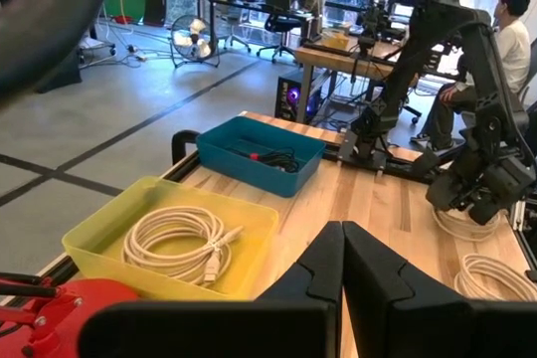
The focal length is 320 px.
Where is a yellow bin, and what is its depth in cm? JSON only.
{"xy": [93, 242], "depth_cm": 47.2}
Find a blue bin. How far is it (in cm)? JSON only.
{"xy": [244, 134], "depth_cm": 86.6}
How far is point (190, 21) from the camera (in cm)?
391.2
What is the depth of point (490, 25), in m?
0.555
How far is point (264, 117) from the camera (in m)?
1.018
